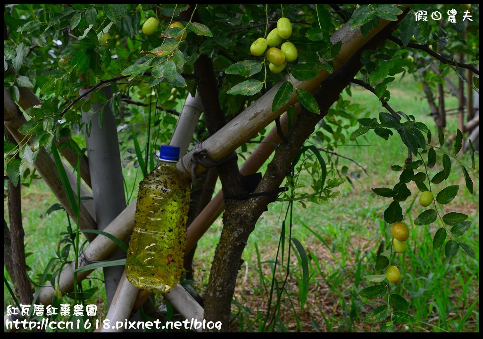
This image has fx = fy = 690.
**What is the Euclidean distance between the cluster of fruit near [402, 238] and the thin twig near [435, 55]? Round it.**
about 1 ft

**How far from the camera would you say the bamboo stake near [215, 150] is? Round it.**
about 4 ft

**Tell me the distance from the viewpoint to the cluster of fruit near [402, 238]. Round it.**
about 3 ft

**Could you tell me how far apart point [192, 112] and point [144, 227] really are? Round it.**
about 1 ft

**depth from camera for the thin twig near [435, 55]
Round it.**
about 4 ft

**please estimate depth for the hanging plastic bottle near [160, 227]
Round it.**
about 4 ft

